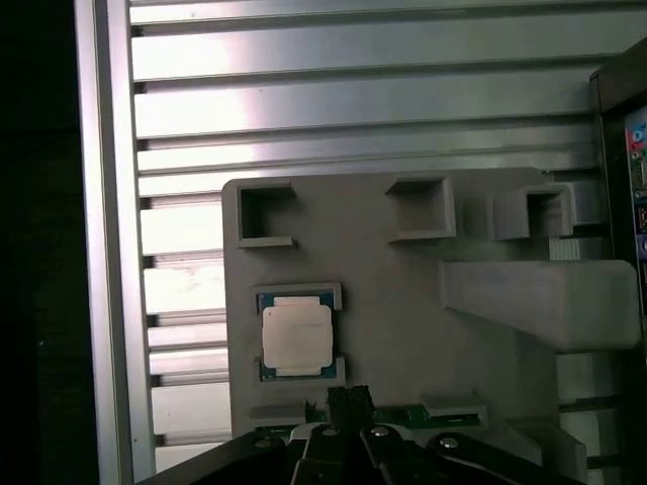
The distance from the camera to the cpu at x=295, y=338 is 0.247 metres.
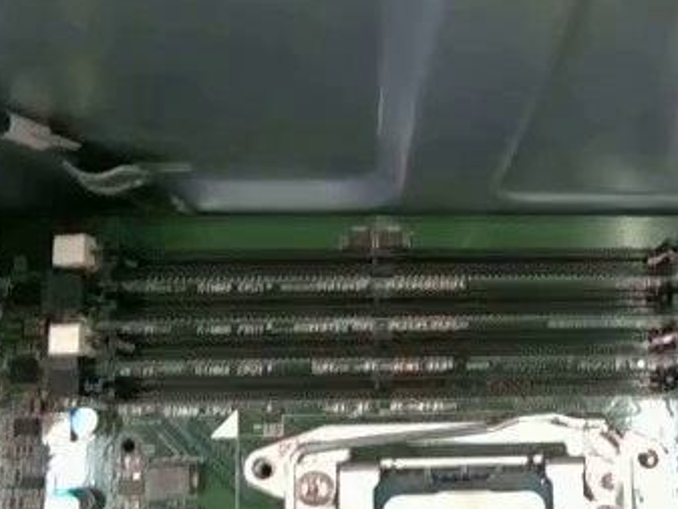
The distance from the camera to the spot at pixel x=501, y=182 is 0.191 metres.
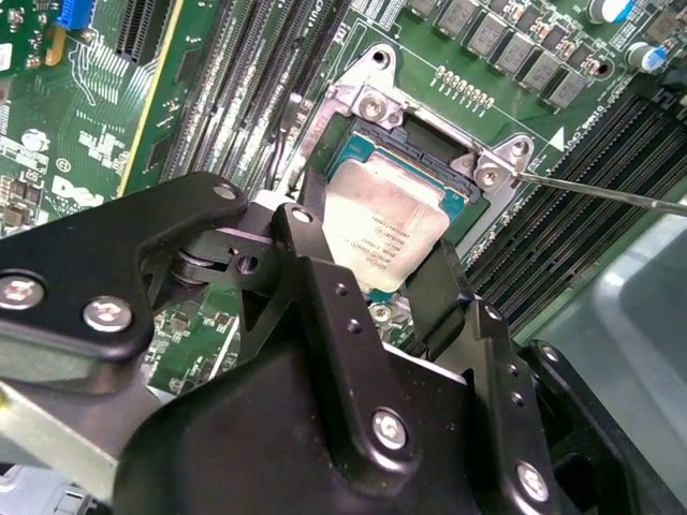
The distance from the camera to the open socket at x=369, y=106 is 0.135 metres.
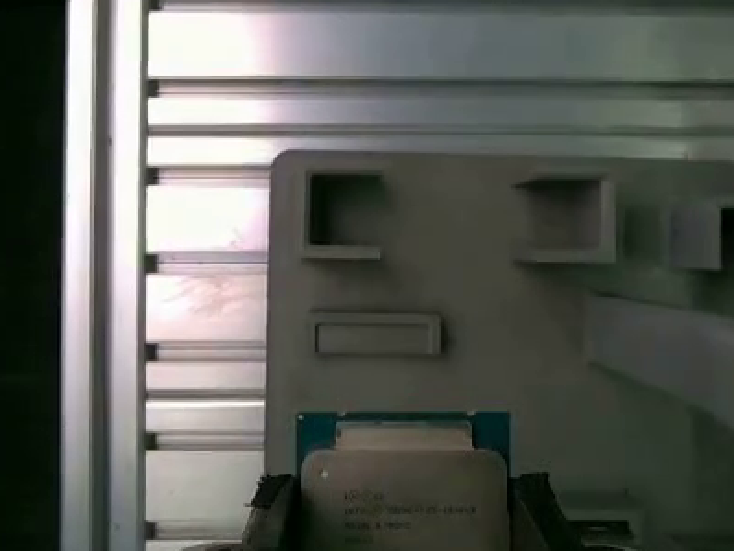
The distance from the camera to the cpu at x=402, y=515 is 0.154 metres.
